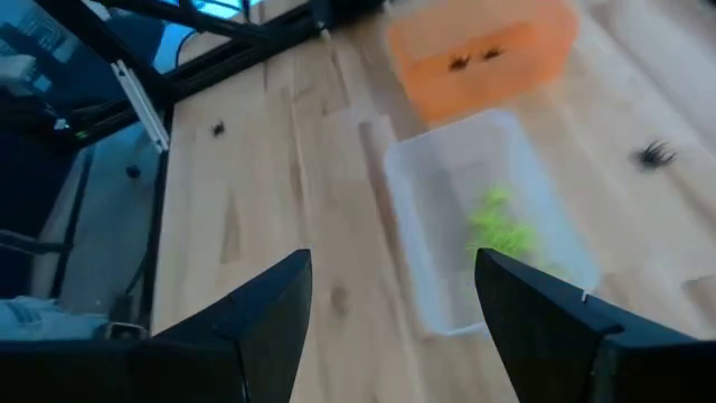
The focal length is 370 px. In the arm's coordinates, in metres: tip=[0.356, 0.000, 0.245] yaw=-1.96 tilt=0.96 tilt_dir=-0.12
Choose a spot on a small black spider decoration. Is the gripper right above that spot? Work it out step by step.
Small black spider decoration: at (652, 157)
Where the gripper would land: (480, 366)
Gap right in the picture ~ 0.184 m
Gap up in the picture ~ 0.172 m
Picture right, in the arm's axes = (cos(yaw), sin(yaw)) = (cos(-1.96), sin(-1.96)) = (-0.379, -0.925)
Picture up, in the arm's axes = (-sin(yaw), cos(yaw)) = (0.925, -0.379)
Move = gap right * picture right + gap up * picture up = 0.184 * (-0.379, -0.925) + 0.172 * (0.925, -0.379) = (0.089, -0.235) m
New position = tip + move = (0.356, 0.000) + (0.089, -0.235) = (0.445, -0.235) m
Length of the move = sqrt(0.089**2 + (-0.235)**2) = 0.251 m
Lined up (within 0.02 m)? 0.251 >= 0.02, so no
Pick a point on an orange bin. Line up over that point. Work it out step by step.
Orange bin: at (478, 49)
Where the gripper would land: (480, 366)
Gap right in the picture ~ 0.056 m
Gap up in the picture ~ 0.371 m
Picture right, in the arm's axes = (cos(yaw), sin(yaw)) = (cos(-1.96), sin(-1.96)) = (-0.379, -0.925)
Picture up, in the arm's axes = (-sin(yaw), cos(yaw)) = (0.925, -0.379)
Move = gap right * picture right + gap up * picture up = 0.056 * (-0.379, -0.925) + 0.371 * (0.925, -0.379) = (0.322, -0.192) m
New position = tip + move = (0.356, 0.000) + (0.322, -0.192) = (0.678, -0.192) m
Length of the move = sqrt(0.322**2 + (-0.192)**2) = 0.375 m
Already lined up (within 0.02 m)? 0.375 >= 0.02, so no
